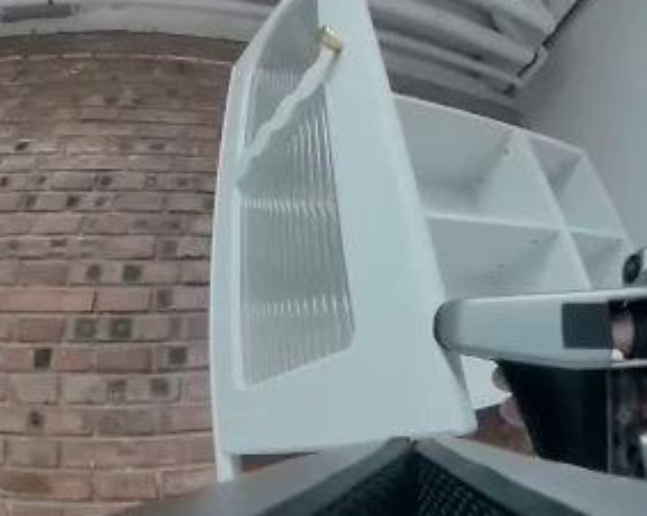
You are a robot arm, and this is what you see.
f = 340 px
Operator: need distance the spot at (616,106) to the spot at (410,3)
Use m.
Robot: 0.880 metres
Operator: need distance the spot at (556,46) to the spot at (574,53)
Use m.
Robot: 0.132 metres
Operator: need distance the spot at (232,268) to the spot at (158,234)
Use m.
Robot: 0.481 metres
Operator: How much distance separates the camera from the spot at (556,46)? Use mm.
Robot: 1247 millimetres.
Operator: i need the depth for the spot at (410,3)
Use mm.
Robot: Somewhere near 1044 millimetres.
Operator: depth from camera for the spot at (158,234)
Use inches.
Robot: Maybe 30.7 inches.
